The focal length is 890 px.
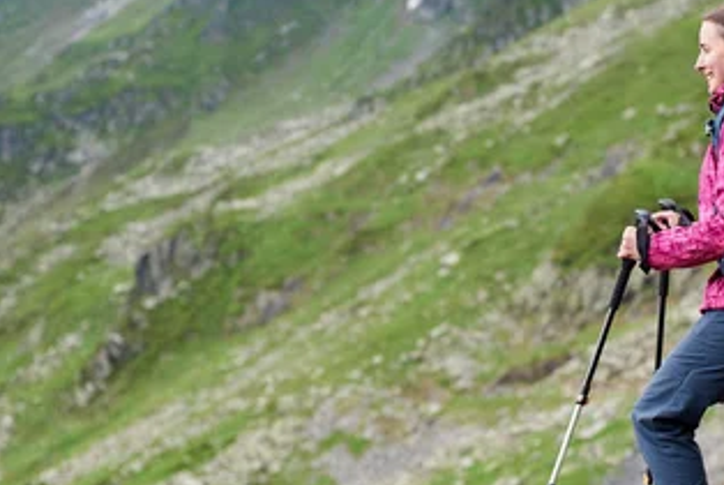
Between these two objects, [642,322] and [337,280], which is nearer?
[642,322]

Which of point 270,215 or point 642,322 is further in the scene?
point 270,215

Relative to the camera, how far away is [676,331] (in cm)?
3211

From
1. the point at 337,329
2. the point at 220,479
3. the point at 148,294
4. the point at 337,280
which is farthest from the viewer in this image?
the point at 148,294

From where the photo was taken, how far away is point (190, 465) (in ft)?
138

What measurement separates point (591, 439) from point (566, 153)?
30882mm

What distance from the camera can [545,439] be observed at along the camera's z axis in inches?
1228

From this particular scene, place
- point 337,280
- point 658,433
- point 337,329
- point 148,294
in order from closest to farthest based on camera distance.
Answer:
point 658,433 → point 337,329 → point 337,280 → point 148,294

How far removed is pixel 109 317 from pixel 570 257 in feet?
156

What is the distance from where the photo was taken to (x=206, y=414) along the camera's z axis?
47778 mm

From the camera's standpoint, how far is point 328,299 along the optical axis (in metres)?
56.7

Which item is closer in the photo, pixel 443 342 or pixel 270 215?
pixel 443 342

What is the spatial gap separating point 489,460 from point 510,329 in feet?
33.6

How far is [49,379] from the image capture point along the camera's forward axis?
71849 millimetres

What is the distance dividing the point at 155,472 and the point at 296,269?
73.2 ft

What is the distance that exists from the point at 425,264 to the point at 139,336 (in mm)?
24367

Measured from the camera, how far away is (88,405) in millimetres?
64019

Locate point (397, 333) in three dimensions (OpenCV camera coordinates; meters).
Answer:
(1.84, 4.53, 44.26)

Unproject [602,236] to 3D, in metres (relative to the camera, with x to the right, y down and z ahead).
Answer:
(11.48, -0.27, 41.17)

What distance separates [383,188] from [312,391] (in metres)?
27.6

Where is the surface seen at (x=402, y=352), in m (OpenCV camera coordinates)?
(2.00, 5.27, 42.74)

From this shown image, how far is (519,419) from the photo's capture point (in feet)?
113

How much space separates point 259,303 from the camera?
6171 cm
